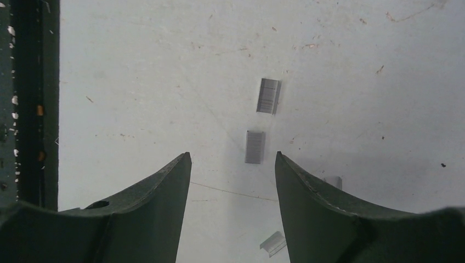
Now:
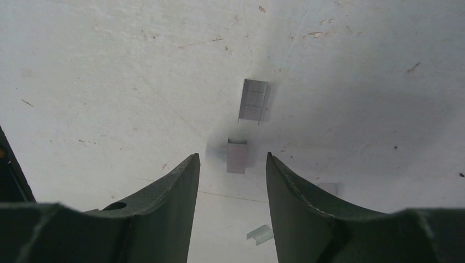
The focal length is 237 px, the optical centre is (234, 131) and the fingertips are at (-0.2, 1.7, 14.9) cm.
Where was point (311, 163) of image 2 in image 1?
[316, 154]
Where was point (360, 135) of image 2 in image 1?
[352, 126]
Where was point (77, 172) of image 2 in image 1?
[108, 169]
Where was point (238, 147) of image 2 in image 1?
[255, 138]
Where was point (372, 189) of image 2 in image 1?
[371, 182]
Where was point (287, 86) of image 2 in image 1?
[293, 83]
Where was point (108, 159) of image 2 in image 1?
[141, 154]
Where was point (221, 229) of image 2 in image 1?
[234, 239]
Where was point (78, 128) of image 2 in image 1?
[123, 122]
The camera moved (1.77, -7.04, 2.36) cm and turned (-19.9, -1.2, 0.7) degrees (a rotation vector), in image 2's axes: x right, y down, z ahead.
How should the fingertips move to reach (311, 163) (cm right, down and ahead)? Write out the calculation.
In image 1: (316, 154)
Lens distortion: small
Corrected for the turn = (316, 154) rotated by (19.9, 1.2, -0.7) degrees = (324, 69)
Parallax in y = 69 − 163 = -94 px
Pixels from centre = 69 − 131 = -62 px
Depth = (focal length × move down − pixels from centre × move ahead) / parallax = (237 × (-7.04) − (-62) × 2.36) / (-94) = (-1668.48 − (-146.32)) / (-94) = -1522.16 / (-94) = 16.2 cm
Right of the camera = (x − centre x) × depth / focal length = (311 − 234) × 16.2 / 237 = 5.3 cm
Down from the camera = (y − centre y) × depth / focal length = (163 − 131) × 16.2 / 237 = 2.2 cm
Offset = (right, down, depth) − fingertips = (5.3, 2.2, 16.2) − (-0.2, 1.7, 14.9) = (5.5, 0.5, 1.3) cm
Is that point where the fingertips would close? no
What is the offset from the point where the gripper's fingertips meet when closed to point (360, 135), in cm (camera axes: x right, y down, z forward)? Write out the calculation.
In image 1: (352, 126)
Lens distortion: small
Corrected for the turn = (352, 126) rotated by (19.9, 1.2, -0.7) degrees = (367, 37)
Parallax in y = 37 − 135 = -98 px
Pixels from centre = 37 − 131 = -94 px
Depth = (focal length × move down − pixels from centre × move ahead) / parallax = (237 × (-7.04) − (-94) × 2.36) / (-98) = (-1668.48 − (-221.84)) / (-98) = -1446.64 / (-98) = 14.8 cm
Right of the camera = (x − centre x) × depth / focal length = (360 − 234) × 14.8 / 237 = 7.9 cm
Down from the camera = (y − centre y) × depth / focal length = (135 − 131) × 14.8 / 237 = 0.2 cm
Offset = (right, down, depth) − fingertips = (7.9, 0.2, 14.8) − (-0.2, 1.7, 14.9) = (8.1, -1.5, -0.1) cm
Is that point where the fingertips would close? no
